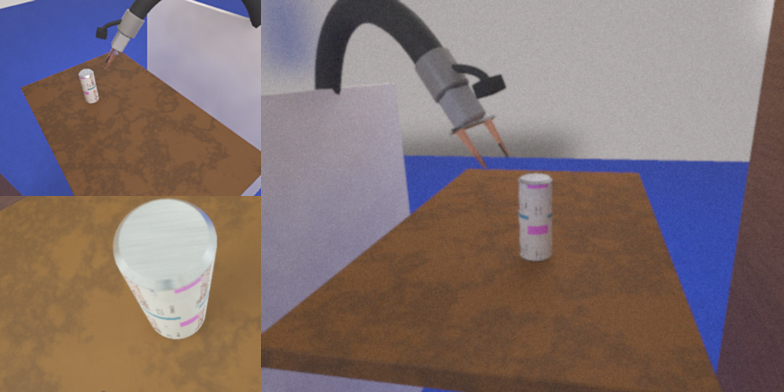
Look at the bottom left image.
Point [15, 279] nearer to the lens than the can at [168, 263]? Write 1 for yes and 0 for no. 0
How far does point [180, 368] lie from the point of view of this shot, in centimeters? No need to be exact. It's 24 centimeters away.
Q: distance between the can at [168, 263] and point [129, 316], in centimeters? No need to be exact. roughly 14 centimeters
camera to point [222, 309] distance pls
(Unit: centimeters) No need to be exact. 25 centimeters or so.
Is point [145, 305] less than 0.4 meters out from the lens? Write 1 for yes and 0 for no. 1
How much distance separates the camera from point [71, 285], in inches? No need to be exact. Depth: 12 inches.
